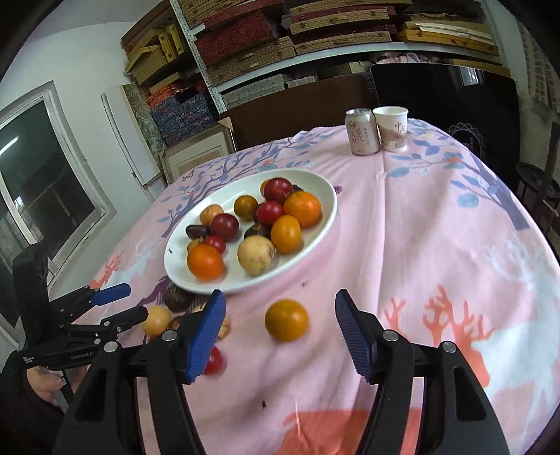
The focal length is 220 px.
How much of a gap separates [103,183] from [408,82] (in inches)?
73.51

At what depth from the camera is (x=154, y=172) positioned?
4.635 feet

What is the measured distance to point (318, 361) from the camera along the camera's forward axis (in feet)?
0.496

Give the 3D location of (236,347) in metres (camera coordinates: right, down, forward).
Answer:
(-0.043, 0.105, 0.187)

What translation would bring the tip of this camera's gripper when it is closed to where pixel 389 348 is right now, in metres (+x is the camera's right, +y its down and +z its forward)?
(0.039, 0.005, -0.063)

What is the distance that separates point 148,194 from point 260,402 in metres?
1.644

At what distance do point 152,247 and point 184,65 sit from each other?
162.4 centimetres

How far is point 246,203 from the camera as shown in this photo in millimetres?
311

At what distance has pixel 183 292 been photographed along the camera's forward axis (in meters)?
0.244

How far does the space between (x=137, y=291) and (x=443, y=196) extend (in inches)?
19.21

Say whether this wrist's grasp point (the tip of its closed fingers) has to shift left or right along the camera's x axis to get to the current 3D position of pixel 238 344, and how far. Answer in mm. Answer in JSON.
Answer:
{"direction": "left", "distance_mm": 43}

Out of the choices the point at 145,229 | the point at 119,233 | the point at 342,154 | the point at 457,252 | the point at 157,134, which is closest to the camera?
the point at 457,252

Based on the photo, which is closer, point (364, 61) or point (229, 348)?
point (229, 348)

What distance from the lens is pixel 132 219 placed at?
1.246 metres

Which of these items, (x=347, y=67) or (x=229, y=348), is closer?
(x=229, y=348)

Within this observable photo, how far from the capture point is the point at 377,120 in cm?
34.7

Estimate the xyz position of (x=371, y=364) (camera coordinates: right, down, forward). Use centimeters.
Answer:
(3.3, 4.6, 6.3)

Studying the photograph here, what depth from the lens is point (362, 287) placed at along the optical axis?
0.187 metres

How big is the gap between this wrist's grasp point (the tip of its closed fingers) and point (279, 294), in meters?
0.094

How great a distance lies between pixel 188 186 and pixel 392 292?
2.096ft

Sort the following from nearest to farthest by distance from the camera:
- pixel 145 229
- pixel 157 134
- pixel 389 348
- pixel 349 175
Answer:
pixel 389 348
pixel 349 175
pixel 145 229
pixel 157 134

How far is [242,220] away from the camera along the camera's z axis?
13.36 inches

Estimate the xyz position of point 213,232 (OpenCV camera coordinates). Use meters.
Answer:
(-0.094, -0.009, 0.289)

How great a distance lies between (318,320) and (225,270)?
0.135m

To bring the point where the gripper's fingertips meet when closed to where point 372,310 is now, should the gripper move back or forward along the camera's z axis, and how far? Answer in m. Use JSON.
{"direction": "forward", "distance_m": 0.035}

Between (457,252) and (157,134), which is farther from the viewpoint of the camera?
(157,134)

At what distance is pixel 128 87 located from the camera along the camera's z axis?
39.95 inches
